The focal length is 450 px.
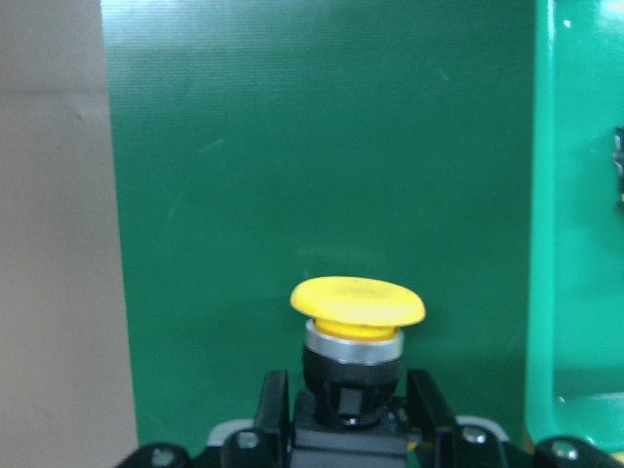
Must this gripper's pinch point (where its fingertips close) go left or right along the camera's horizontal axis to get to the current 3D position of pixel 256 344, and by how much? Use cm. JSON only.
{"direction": "left", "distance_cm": 3.3}

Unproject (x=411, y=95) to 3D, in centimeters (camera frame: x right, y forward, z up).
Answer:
(3.3, 15.6, 4.7)

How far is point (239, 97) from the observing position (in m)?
0.15

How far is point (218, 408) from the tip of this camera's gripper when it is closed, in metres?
0.05

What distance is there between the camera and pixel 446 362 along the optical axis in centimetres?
16.7

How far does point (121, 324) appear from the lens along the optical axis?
0.24m

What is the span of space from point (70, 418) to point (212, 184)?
17.3 centimetres

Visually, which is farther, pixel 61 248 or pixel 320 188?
pixel 61 248

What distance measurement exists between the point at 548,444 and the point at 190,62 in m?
0.15

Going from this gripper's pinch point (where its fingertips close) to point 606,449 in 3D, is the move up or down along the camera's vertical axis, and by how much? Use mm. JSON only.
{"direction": "down", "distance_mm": 47}

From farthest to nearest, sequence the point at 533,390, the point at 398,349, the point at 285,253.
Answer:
1. the point at 533,390
2. the point at 285,253
3. the point at 398,349

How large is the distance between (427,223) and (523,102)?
5.3cm

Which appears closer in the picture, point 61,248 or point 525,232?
point 525,232

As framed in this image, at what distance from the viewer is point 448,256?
0.16m

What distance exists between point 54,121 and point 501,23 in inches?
8.21

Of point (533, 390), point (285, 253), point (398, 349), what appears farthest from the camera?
point (533, 390)

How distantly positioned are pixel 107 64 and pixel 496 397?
184 mm

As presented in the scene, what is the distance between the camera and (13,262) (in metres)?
0.23

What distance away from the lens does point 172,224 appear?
15.9 cm

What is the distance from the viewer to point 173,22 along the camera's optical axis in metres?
0.15

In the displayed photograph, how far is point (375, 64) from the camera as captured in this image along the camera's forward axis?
155mm

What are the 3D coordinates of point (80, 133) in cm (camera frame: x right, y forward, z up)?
(-11.9, 22.6, 4.9)

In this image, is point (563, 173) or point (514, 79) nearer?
point (514, 79)

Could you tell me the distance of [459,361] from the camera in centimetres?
16.7

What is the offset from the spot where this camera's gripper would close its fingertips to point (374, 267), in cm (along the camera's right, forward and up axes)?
(1.0, 0.3, 4.7)

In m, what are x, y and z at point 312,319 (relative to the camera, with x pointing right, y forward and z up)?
(-0.002, 0.148, -0.029)

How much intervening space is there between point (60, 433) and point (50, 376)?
3.2 centimetres
